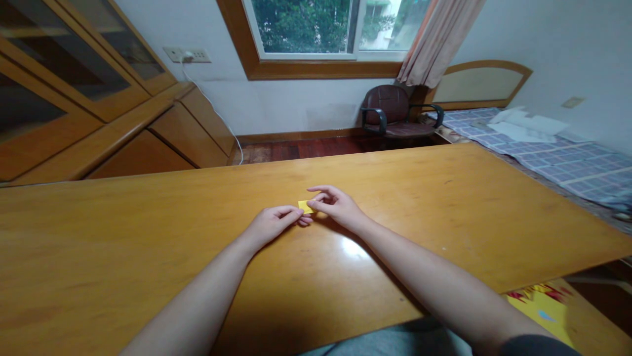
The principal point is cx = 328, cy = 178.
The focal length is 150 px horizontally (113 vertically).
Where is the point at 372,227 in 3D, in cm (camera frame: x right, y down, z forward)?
(7.9, 11.9, 28.0)

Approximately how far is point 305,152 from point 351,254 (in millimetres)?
1469

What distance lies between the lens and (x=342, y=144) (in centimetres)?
174.8

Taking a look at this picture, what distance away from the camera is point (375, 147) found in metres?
1.908

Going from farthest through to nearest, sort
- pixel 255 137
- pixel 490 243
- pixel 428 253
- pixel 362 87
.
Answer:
pixel 255 137 > pixel 362 87 > pixel 490 243 > pixel 428 253

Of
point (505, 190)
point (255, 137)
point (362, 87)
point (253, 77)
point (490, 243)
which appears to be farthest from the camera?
point (255, 137)

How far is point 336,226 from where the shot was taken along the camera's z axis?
13.58 inches

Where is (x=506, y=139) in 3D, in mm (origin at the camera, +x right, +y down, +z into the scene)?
(1395, -398, 1204)

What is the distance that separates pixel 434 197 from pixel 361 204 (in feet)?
0.627

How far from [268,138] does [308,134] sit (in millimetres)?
458

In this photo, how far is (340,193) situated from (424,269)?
203 millimetres

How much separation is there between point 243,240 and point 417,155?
0.577 metres

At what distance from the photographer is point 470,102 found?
1.538m

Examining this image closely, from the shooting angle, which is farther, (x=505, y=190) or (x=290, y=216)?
(x=505, y=190)

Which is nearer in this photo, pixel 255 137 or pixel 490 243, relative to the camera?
pixel 490 243

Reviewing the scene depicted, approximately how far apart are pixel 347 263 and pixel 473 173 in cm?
48.8

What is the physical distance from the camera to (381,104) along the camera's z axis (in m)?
1.396

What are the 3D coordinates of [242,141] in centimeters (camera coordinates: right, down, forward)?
(-95.4, -52.8, 170.5)

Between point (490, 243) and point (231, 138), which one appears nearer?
point (490, 243)

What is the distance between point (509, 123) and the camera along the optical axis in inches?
55.07

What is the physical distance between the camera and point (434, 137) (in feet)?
4.611

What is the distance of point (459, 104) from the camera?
1542mm

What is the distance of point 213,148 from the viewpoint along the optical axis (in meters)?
1.215
